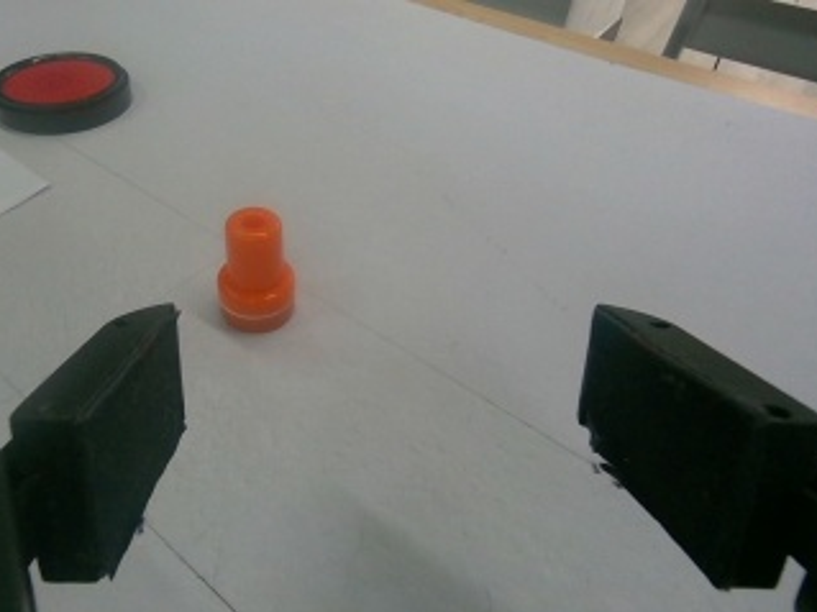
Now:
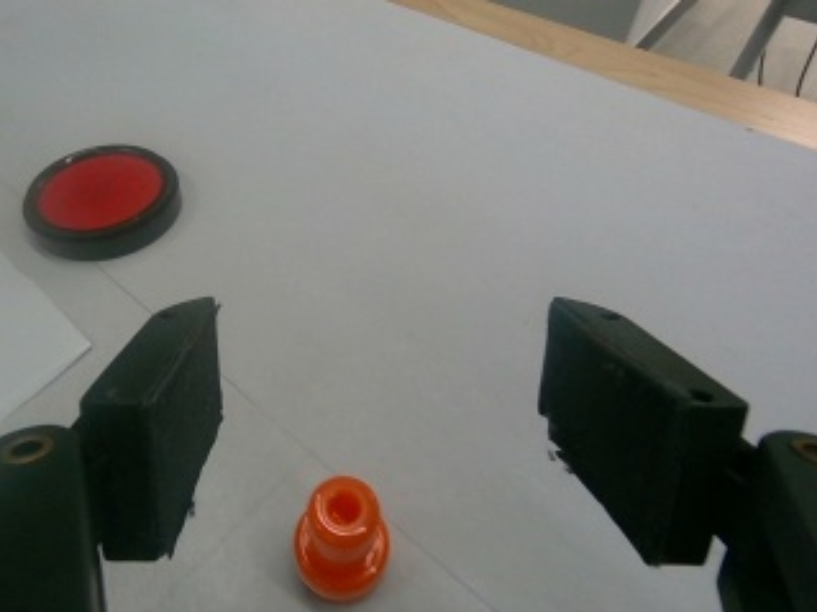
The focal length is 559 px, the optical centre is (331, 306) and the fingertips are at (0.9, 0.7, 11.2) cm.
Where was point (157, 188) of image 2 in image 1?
[109, 81]
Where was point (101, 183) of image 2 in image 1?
[60, 76]
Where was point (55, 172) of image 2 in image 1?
[21, 68]
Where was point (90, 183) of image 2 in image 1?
[51, 76]
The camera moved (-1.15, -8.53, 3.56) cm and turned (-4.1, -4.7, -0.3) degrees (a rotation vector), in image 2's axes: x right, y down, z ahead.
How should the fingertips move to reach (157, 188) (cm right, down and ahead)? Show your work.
Match in image 1: (109, 81)
Lens distortion: small
Corrected for the turn = (109, 81) rotated by (4.1, 4.7, 0.3) degrees = (156, 39)
Parallax in y = 39 - 188 = -149 px
Pixels from centre = 39 - 306 = -267 px
Depth = (focal length * move down - pixels from centre * move ahead) / parallax = (559 * (-8.53) - (-267) * 3.56) / (-149) = (-4768.27 - (-950.52)) / (-149) = -3817.75 / (-149) = 25.6 cm
Right of the camera = (x - centre x) * depth / focal length = (157 - 331) * 25.6 / 559 = -8.0 cm
Down from the camera = (y - centre y) * depth / focal length = (188 - 306) * 25.6 / 559 = -5.4 cm
From the fingertips = (right, down, depth) - fingertips = (-8.0, -5.4, 25.6) - (0.9, 0.7, 11.2) = (-8.9, -6.1, 14.4) cm
Between the fingers? no
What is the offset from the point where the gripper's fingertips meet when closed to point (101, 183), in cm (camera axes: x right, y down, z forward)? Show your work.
Match in image 1: (60, 76)
Lens distortion: small
Corrected for the turn = (60, 76) rotated by (4.1, 4.7, 0.3) degrees = (108, 36)
Parallax in y = 36 - 183 = -147 px
Pixels from centre = 36 - 306 = -270 px
Depth = (focal length * move down - pixels from centre * move ahead) / parallax = (559 * (-8.53) - (-270) * 3.56) / (-147) = (-4768.27 - (-961.2)) / (-147) = -3807.07 / (-147) = 25.9 cm
Right of the camera ~ -10.8 cm
Down from the camera ~ -5.8 cm
From the fingertips = (right, down, depth) - fingertips = (-10.8, -5.8, 25.9) - (0.9, 0.7, 11.2) = (-11.7, -6.5, 14.7) cm
Between the fingers? no
